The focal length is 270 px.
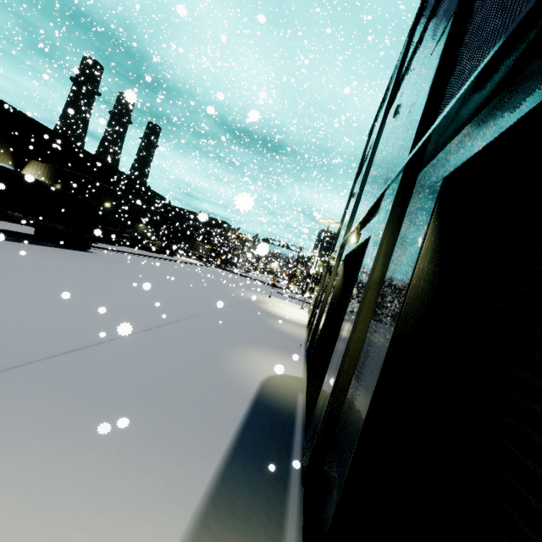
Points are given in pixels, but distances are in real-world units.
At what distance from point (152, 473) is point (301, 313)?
22.2m

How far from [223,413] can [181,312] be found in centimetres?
816

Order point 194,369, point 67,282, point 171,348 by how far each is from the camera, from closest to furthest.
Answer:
point 194,369, point 171,348, point 67,282

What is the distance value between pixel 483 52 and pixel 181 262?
42.0m

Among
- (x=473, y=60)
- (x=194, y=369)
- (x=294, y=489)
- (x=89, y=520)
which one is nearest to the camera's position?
(x=89, y=520)

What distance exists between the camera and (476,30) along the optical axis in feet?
11.2

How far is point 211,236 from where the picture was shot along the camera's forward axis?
2562 inches

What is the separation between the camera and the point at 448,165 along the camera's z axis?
287cm

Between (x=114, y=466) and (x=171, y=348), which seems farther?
(x=171, y=348)

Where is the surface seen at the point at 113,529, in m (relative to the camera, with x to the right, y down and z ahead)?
(-1.52, 2.50, 2.62)

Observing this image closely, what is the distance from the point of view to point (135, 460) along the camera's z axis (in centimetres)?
349

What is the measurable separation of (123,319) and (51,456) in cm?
655

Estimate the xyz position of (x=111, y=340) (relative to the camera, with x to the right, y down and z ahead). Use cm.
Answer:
(-393, 172, 668)

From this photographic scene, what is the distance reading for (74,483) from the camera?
2928 mm

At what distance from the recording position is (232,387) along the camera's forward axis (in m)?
6.30

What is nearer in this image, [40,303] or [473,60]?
[473,60]

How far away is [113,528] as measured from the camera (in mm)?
2633

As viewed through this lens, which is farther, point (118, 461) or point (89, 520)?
point (118, 461)

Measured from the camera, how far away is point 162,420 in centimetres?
439

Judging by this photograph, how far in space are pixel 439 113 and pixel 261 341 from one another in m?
9.28

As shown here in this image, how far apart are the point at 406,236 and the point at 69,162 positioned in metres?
44.8

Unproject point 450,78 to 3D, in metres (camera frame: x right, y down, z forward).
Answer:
(2.58, -2.78, 3.90)

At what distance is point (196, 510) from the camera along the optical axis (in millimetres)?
3076
